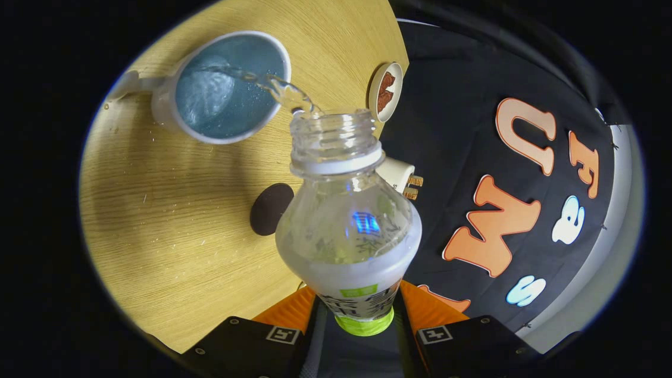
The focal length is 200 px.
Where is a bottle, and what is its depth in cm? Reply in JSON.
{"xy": [347, 235], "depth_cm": 6.9}
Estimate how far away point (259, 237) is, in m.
0.322
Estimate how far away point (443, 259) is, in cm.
61.4
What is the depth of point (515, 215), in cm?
52.8
